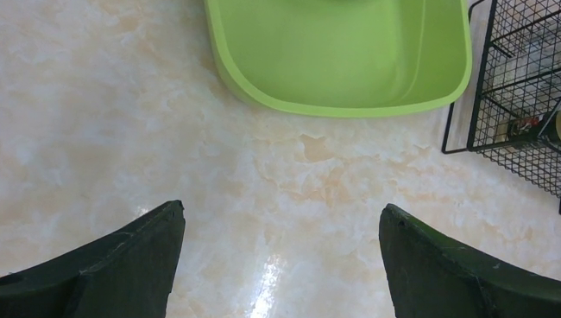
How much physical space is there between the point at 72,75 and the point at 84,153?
65 millimetres

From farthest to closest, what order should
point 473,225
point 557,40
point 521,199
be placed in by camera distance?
point 521,199 → point 473,225 → point 557,40

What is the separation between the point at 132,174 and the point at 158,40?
123 millimetres

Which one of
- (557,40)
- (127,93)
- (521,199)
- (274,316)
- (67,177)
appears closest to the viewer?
(67,177)

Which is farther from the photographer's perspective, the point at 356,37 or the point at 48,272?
the point at 356,37

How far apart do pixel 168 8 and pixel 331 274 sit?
0.994 ft

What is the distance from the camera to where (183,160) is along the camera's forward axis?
33.3cm

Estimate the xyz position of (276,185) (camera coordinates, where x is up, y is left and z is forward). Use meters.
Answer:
(-0.026, 0.004, 0.367)

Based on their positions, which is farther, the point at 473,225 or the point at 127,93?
the point at 473,225

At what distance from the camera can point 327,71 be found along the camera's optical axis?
1.335ft

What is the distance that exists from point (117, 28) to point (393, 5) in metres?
0.315

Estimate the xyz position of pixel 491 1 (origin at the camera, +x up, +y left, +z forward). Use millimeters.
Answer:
(226, -302, 535)

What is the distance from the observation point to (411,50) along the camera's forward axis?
44.1 cm

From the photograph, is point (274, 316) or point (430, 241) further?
point (274, 316)

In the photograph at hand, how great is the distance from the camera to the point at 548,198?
0.539 metres

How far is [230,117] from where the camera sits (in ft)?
1.169

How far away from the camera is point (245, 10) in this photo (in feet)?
1.225

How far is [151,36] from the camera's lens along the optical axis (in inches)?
13.19

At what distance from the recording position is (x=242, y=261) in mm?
344

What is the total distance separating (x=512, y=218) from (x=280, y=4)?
1.351ft

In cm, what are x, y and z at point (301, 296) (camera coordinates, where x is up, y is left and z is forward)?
(-13.5, -2.1, 36.3)

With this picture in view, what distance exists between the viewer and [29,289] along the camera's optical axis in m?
0.063

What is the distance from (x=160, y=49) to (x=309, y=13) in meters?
0.166
